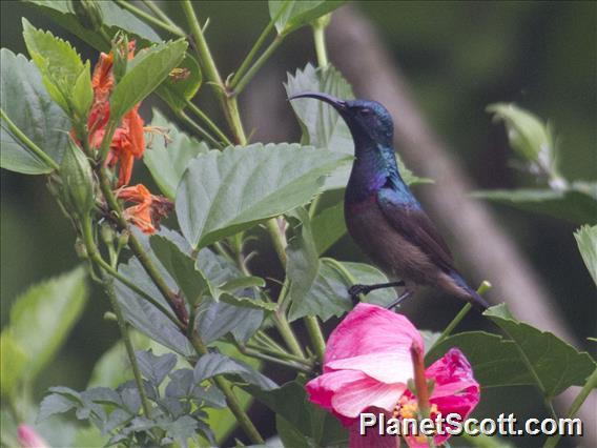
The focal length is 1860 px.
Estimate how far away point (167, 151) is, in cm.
81.2
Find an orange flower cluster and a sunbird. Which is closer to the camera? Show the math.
Orange flower cluster: at (123, 148), depth ≈ 70.9 cm
Sunbird: at (390, 209), depth ≈ 84.3 cm
Compare the depths: 70.9 < 84.3
Closer: orange flower cluster
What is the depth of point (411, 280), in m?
0.85
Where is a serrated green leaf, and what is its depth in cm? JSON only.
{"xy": [247, 187], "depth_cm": 69.4}
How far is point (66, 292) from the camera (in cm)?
92.8
